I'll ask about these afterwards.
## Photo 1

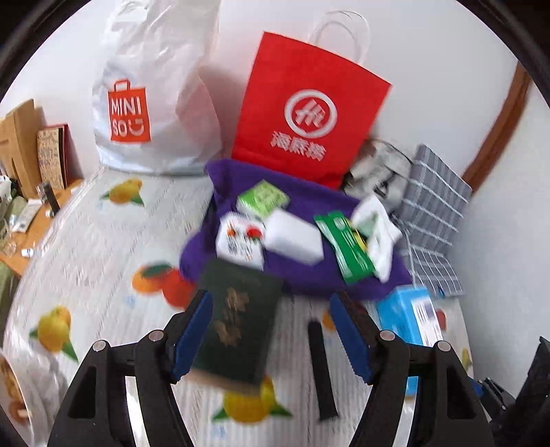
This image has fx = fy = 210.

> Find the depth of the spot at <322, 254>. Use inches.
Maybe 11 inches.
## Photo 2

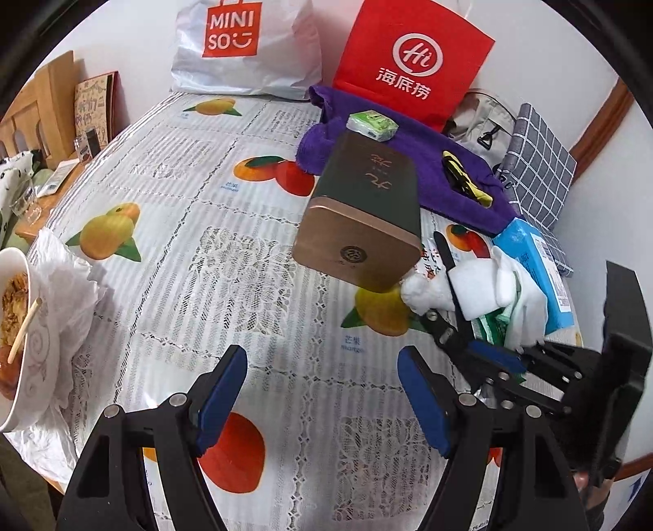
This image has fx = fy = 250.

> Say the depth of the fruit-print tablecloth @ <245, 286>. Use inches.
Estimated at 7 inches.
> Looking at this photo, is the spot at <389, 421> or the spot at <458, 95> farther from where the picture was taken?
The spot at <458, 95> is more distant.
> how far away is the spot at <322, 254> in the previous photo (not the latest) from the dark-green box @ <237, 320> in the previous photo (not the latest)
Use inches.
approx 6 inches
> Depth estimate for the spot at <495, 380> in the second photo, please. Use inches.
Depth: 6 inches.
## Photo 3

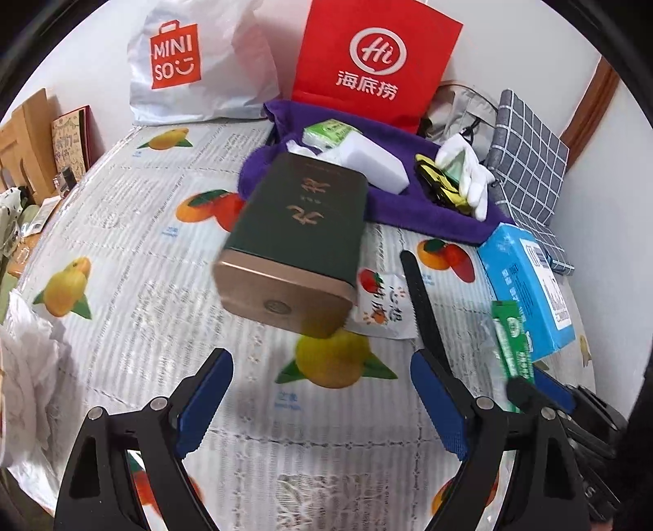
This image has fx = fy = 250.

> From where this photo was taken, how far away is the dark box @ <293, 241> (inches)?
Its depth is about 5 inches.
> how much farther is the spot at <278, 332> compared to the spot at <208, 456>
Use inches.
The spot at <278, 332> is farther by 2 inches.
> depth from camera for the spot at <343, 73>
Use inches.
The spot at <343, 73> sits about 11 inches away.
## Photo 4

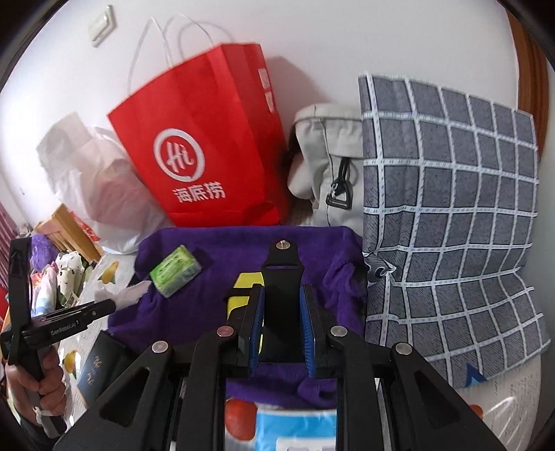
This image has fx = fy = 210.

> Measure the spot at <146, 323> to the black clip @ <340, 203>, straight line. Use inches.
About 13 inches apart.
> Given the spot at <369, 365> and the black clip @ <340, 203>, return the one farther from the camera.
I think the black clip @ <340, 203>.
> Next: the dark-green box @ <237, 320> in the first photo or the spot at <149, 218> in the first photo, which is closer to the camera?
The dark-green box @ <237, 320> in the first photo, I think.
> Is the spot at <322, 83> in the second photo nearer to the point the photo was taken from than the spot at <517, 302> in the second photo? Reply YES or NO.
NO
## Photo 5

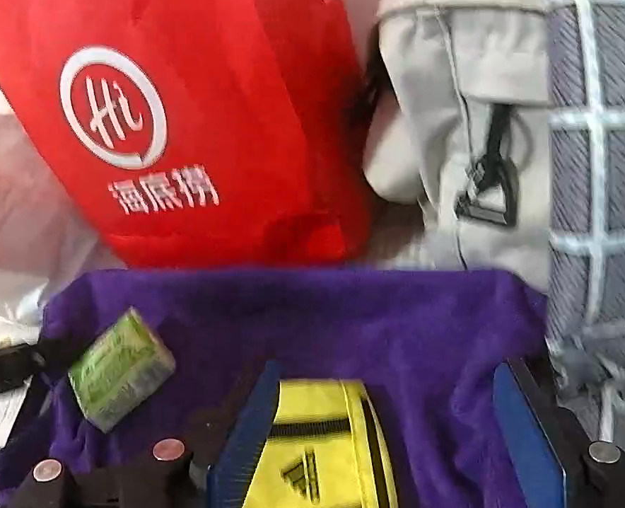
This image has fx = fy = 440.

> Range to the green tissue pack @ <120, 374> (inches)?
It's roughly 10 inches from the lens.
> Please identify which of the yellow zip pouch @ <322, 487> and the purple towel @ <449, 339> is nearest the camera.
Should be the yellow zip pouch.
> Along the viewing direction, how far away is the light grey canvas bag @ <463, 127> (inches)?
It's roughly 8 inches from the lens.
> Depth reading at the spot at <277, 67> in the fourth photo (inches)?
Around 10 inches.
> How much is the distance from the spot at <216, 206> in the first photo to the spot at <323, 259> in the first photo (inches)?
The distance is about 7 inches.
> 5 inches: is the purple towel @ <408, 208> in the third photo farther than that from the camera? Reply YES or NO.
YES
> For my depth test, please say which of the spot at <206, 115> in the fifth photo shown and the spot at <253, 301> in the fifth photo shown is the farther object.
The spot at <253, 301> in the fifth photo shown is further.
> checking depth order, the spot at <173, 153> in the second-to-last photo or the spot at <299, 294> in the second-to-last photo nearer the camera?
The spot at <299, 294> in the second-to-last photo, I think.
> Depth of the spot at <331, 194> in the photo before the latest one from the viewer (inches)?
Somewhere near 10 inches.
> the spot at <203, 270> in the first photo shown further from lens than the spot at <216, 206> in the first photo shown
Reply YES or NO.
NO
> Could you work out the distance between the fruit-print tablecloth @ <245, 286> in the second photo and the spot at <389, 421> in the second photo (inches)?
Approximately 5 inches.
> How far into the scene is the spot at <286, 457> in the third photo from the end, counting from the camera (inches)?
The spot at <286, 457> in the third photo from the end sits about 5 inches away.
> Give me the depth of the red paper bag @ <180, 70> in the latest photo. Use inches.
The camera is 8 inches from the red paper bag @ <180, 70> in the latest photo.
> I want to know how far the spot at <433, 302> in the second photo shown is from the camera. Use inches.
Around 8 inches.
